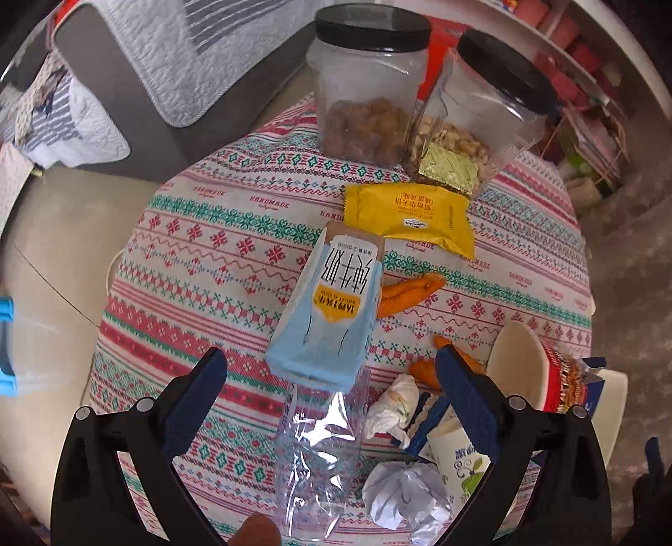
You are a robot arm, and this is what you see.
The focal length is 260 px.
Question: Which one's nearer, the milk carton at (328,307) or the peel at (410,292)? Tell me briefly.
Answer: The milk carton, I think.

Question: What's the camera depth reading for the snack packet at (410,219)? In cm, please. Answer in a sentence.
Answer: That's 23.0 cm.

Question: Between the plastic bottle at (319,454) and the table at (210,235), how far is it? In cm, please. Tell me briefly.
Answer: approx 20.8 cm

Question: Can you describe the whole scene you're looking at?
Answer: You're looking down at a cluttered table covered with a red, green and white patterned cloth, with my two dark gripper fingers reaching in from below. On it are a light blue carton, a yellow packet, a clear plastic bottle, orange peels, crumpled paper and a tipped paper cup. Two clear jars with black lids stand at the back, and a bed with grey and white bedding is behind the table.

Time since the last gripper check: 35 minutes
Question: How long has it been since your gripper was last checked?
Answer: It has been 35 minutes since my gripper was last checked.

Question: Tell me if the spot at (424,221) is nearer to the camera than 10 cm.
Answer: No.

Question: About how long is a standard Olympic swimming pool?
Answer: An Olympic swimming pool is 50 metres long.

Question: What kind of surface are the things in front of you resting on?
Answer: A table with a patterned cloth.

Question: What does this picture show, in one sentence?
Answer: It shows a gripper over a patterned tablecloth scattered with food packaging, orange peels and crumpled paper, with two black-lidded jars at the back.

